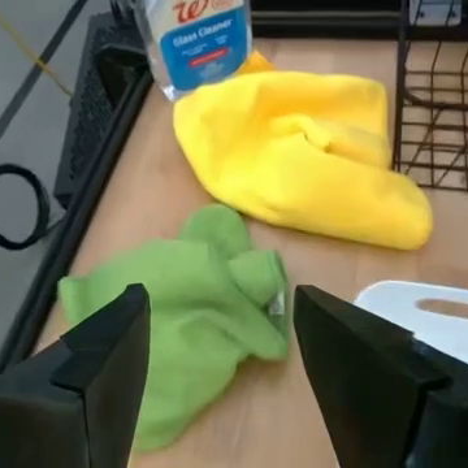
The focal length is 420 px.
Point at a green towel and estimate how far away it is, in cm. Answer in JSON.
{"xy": [213, 281], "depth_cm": 26.6}
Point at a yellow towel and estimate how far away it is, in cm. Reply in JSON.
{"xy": [280, 130], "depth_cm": 39.0}
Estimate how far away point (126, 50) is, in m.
0.49
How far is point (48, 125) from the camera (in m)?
1.81
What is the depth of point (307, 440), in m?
0.29
